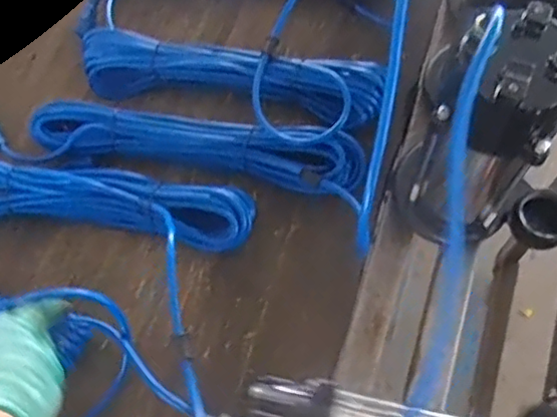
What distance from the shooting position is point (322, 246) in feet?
1.968

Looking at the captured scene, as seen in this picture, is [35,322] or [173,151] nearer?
[35,322]

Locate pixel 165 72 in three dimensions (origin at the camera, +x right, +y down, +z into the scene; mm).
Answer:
(-131, -157, 672)

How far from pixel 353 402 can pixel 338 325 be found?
0.168 m

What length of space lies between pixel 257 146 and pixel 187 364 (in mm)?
240

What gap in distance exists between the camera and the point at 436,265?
1.930 ft

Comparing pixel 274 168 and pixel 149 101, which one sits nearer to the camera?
pixel 274 168

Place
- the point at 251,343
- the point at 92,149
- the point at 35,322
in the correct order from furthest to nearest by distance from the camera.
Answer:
the point at 92,149 → the point at 251,343 → the point at 35,322

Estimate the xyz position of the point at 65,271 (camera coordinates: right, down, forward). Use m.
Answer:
(-0.222, 0.066, 0.609)

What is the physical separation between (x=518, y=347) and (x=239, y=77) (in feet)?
3.348

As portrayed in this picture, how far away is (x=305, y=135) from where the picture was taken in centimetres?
60.6

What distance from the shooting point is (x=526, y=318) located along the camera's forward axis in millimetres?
1328

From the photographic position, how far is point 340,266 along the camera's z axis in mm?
592

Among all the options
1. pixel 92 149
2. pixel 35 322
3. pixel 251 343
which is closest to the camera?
pixel 35 322

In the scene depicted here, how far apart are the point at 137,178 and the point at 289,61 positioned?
208 mm

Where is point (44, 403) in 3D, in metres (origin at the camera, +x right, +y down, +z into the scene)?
(-0.167, 0.139, 0.416)

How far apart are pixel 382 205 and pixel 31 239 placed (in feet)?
1.261

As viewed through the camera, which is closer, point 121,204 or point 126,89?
point 121,204

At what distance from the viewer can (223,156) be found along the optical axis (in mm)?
627

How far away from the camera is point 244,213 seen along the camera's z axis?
58.2 cm

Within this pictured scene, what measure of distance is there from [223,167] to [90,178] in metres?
0.138

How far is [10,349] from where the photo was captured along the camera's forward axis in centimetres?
42.8

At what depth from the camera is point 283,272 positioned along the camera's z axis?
596 mm
